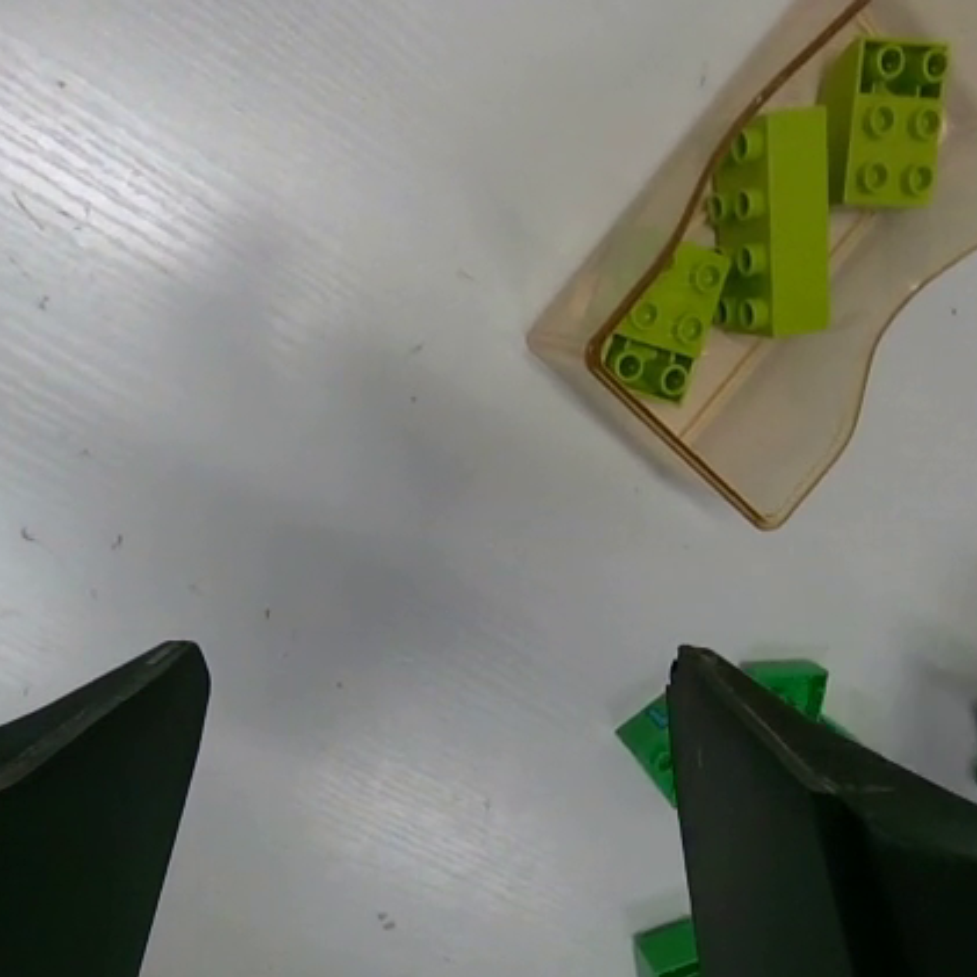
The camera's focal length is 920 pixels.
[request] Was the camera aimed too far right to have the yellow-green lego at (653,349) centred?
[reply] No.
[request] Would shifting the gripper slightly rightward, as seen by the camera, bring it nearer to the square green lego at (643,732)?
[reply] Yes.
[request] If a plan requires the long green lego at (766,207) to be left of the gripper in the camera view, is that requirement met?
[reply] No.
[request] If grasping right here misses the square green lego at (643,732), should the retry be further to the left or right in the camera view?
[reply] Right.
